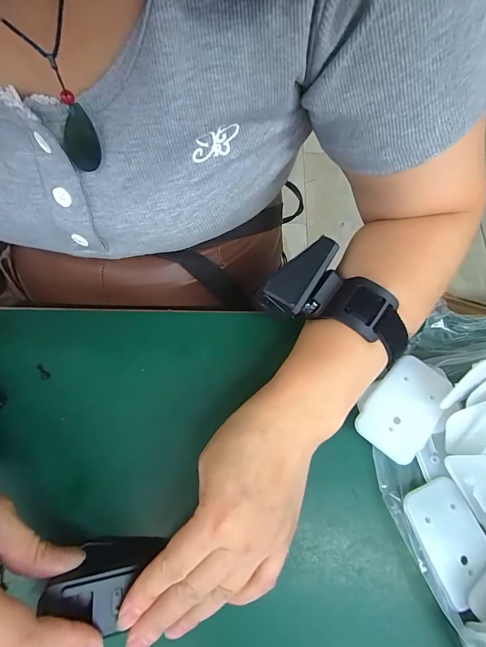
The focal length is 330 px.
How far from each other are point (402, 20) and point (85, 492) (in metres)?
0.318

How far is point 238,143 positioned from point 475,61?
11.9 cm

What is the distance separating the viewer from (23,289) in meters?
0.379

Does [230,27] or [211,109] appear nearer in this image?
[230,27]

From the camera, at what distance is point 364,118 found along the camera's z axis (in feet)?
0.574

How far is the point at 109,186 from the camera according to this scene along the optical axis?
193 mm

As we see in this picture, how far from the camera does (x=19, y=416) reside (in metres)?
0.251

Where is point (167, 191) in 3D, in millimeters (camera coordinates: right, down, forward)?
(-46, -80, 201)

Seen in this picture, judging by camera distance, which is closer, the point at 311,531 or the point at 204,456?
the point at 204,456

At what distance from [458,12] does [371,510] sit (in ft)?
0.898

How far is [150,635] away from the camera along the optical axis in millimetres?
183

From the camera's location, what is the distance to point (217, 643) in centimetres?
21.0

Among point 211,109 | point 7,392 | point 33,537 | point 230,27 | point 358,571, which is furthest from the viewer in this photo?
point 7,392

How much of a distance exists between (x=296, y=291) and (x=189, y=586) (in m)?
0.183

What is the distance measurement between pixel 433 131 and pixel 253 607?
11.98 inches

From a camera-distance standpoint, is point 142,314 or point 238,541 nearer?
point 238,541

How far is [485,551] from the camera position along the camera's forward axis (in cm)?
21.2

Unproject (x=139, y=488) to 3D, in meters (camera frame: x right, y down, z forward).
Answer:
(-0.074, 0.117, 0.236)

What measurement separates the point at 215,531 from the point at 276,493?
3.8cm

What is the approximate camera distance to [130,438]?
9.84 inches

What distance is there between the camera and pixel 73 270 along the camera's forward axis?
31.6 centimetres

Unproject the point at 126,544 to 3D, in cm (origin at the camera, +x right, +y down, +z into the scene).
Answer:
(-7.6, 14.5, 21.7)

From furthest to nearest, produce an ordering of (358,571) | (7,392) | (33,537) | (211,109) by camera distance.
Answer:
(7,392)
(358,571)
(33,537)
(211,109)
